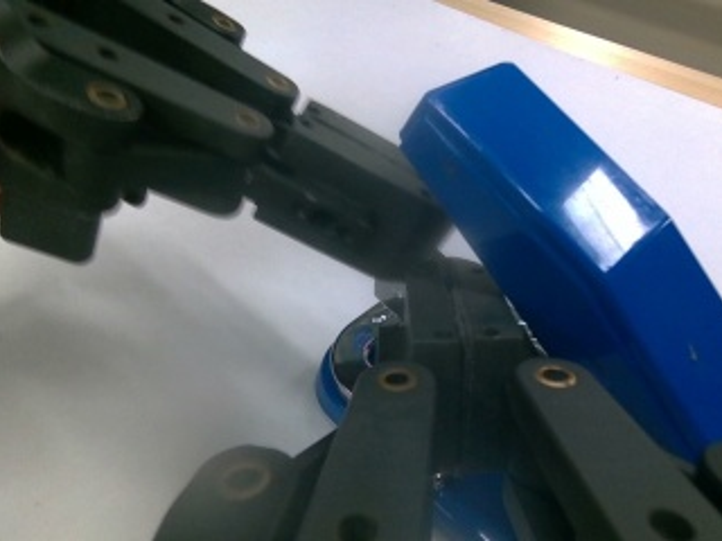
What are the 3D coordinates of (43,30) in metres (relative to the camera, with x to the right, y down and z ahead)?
(-0.047, -0.036, 0.077)

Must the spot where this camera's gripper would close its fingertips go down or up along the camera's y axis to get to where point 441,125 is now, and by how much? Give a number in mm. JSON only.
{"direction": "up", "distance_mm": 29}

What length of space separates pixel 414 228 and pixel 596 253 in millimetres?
41

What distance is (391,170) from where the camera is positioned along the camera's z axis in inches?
3.84

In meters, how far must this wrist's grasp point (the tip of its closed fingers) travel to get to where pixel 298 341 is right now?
0.057

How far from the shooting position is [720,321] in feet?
0.230

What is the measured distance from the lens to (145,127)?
0.083m

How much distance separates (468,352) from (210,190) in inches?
2.11

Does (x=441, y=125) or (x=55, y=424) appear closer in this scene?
(x=441, y=125)

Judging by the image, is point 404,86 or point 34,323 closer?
point 34,323

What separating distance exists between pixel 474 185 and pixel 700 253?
0.151m

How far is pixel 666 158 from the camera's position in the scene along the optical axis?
21.8 cm

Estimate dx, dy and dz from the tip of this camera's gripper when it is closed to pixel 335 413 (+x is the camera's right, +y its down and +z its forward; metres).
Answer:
(-0.025, 0.031, 0.018)

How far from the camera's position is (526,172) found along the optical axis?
2.70 inches

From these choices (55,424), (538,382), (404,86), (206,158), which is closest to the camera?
(538,382)

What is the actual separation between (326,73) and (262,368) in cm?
19.9

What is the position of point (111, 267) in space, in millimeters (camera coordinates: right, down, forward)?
(-86, -1, 177)

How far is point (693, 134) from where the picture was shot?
23.2 centimetres

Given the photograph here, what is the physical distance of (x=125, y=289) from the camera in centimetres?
17.0

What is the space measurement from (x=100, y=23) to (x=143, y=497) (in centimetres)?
10.5

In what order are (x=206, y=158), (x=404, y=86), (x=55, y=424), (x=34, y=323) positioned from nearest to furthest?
(x=206, y=158)
(x=55, y=424)
(x=34, y=323)
(x=404, y=86)

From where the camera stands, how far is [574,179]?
69mm

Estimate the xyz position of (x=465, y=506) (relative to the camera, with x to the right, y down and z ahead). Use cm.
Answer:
(2.0, 4.6, 9.4)

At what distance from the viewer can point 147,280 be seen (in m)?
0.172

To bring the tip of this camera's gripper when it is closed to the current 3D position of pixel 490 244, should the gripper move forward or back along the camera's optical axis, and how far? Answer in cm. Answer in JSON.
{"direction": "back", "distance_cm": 3.8}

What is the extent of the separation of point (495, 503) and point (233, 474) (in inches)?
2.27

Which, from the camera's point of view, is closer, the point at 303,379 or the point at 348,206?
the point at 348,206
